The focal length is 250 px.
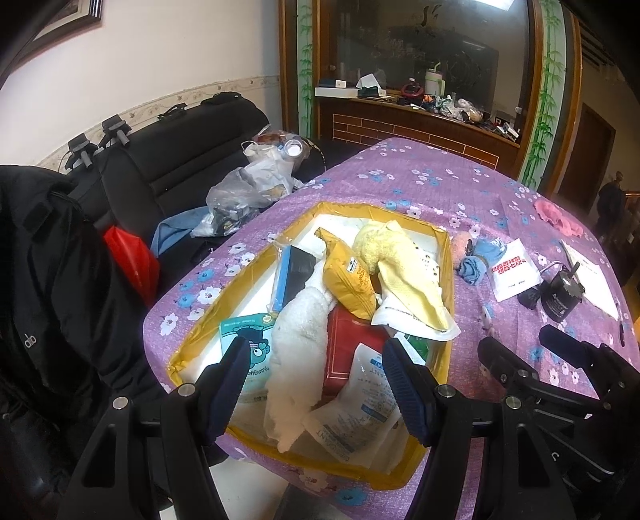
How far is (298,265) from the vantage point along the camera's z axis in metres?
0.241

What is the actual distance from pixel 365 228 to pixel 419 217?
0.160m

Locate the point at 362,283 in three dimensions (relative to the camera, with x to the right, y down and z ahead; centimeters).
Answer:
(3.6, 0.6, 19.1)

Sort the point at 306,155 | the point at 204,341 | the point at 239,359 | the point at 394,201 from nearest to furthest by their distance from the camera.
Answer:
1. the point at 239,359
2. the point at 204,341
3. the point at 394,201
4. the point at 306,155

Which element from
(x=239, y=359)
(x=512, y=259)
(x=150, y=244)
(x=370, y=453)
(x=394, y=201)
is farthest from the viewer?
(x=150, y=244)

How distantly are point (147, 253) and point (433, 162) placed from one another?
0.944 m

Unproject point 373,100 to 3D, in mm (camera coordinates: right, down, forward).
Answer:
(316, -967, 1076)

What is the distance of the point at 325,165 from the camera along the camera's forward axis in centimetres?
117.9

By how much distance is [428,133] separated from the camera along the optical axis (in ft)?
3.382

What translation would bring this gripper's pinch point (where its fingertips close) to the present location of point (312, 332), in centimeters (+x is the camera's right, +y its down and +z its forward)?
(-0.2, 0.6, 4.1)

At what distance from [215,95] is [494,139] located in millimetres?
1580

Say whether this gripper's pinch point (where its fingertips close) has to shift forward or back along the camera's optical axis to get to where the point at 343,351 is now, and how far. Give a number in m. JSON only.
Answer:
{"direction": "forward", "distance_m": 0.059}

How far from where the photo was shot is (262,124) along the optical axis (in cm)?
121.6

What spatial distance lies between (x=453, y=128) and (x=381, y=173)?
893 mm

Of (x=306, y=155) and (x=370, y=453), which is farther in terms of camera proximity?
(x=306, y=155)

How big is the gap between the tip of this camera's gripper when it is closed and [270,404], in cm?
5.1

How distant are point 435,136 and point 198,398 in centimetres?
139.0

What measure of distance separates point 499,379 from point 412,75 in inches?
62.37

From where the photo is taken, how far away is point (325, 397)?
170 millimetres

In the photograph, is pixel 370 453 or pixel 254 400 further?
pixel 254 400

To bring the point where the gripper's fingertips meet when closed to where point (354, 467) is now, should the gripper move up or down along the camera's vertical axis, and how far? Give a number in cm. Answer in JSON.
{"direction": "down", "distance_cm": 8.3}

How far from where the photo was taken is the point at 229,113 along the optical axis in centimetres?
104.9

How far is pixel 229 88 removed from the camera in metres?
1.148

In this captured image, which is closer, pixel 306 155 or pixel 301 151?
pixel 301 151

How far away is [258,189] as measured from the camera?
39.72 inches

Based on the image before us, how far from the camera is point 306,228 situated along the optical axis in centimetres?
32.4

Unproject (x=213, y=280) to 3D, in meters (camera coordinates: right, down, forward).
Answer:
(-0.119, 0.006, 0.270)
